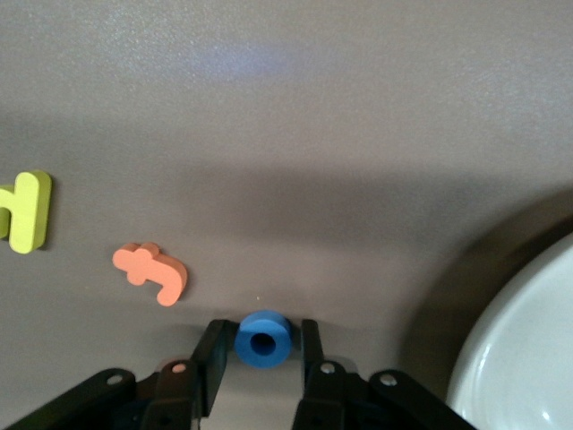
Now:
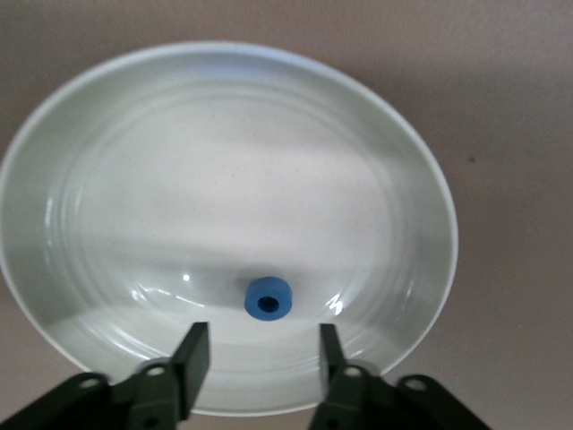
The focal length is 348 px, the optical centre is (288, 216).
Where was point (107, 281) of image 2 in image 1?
[489, 405]
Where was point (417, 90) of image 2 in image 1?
out of view
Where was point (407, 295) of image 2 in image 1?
out of view
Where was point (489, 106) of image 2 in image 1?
out of view
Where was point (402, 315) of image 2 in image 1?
out of view
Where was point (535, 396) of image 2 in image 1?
out of view
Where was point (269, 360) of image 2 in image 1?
out of view
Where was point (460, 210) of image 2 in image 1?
out of view
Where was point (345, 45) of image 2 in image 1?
out of view
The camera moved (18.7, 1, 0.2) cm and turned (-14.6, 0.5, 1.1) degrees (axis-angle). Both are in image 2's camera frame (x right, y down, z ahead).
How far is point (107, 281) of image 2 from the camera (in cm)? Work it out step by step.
Match in image 1: (489, 405)
Lens distortion: small
Corrected for the turn = (489, 405) rotated by (14.6, -0.5, -1.1) degrees = (469, 298)
Shift in x = 469 - 107 = 362 px
Pixels from centre = 469 - 288 = 181 px
Depth = (focal length * move right - pixels from centre * move ahead) / shift = (348 * 18.7 - 181 * 0.2) / 362 = (6507.6 - 36.2) / 362 = 6471.4 / 362 = 17.9 cm
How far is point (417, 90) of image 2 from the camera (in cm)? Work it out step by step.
Match in image 1: out of view, so can't triangulate
Estimated depth: about 14.1 cm
